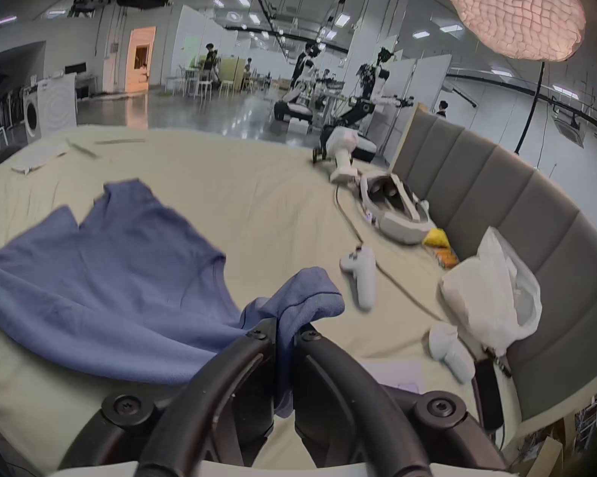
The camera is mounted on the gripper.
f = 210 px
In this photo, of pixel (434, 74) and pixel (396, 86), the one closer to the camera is pixel (434, 74).
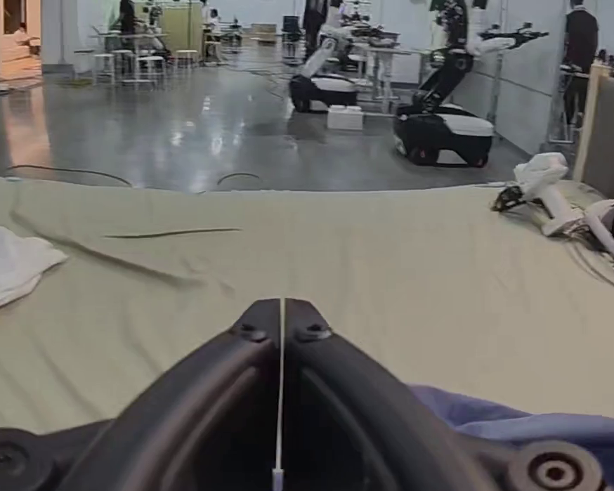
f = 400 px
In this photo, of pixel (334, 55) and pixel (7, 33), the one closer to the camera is pixel (334, 55).
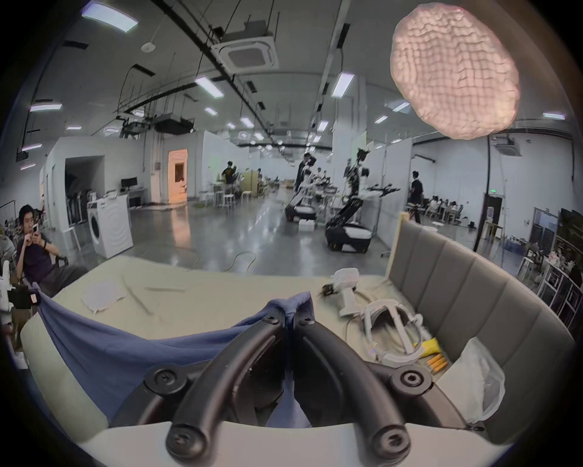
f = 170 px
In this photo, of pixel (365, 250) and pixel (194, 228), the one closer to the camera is pixel (365, 250).
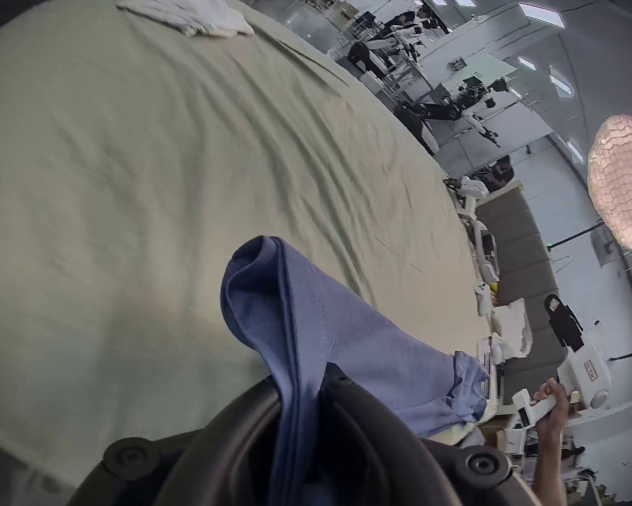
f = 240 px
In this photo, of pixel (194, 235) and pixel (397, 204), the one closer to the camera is pixel (194, 235).
